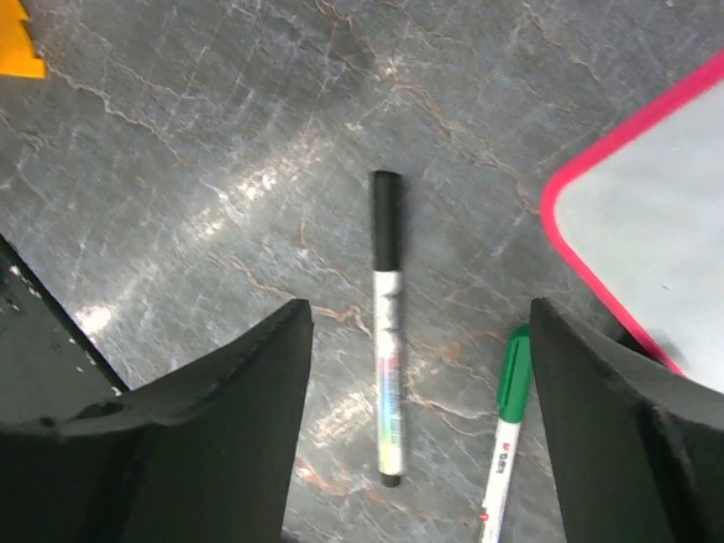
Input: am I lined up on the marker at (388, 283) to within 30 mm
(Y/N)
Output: N
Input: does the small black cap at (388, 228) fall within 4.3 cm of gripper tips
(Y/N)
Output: N
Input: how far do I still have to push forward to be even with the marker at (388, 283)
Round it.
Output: approx. 2 in
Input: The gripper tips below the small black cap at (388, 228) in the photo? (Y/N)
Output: Y
